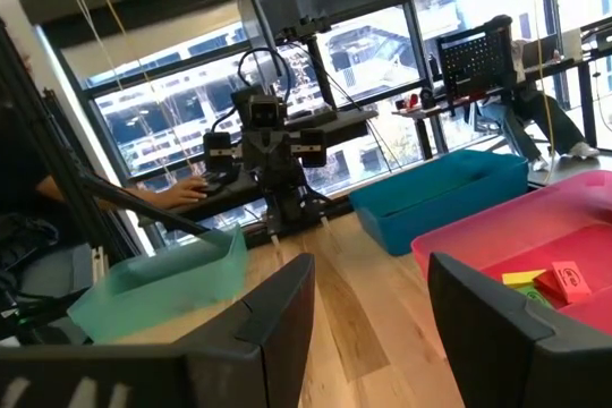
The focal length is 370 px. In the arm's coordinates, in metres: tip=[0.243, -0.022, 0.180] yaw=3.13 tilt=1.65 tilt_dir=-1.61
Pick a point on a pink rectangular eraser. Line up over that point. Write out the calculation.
Pink rectangular eraser: at (569, 277)
Spot straight below the gripper: below the image
Offset right in the image ≈ 0.171 m
Offset up in the image ≈ 0.228 m
Image right, in the arm's axes = (cos(yaw), sin(yaw)) = (cos(3.13), sin(3.13)) = (-1.000, 0.012)
Image up, in the arm's axes = (-sin(yaw), cos(yaw)) = (-0.012, -1.000)
Move = offset right × image right + offset up × image up = 0.171 × (-1.000, 0.012) + 0.228 × (-0.012, -1.000) = (-0.174, -0.226) m
New position = tip + move = (0.243, -0.022) + (-0.174, -0.226) = (0.069, -0.248) m
Distance to move = √((-0.174)² + (-0.226)²) = 0.285 m
Already lined up (within 0.02 m)? 0.285 ≥ 0.02, so no
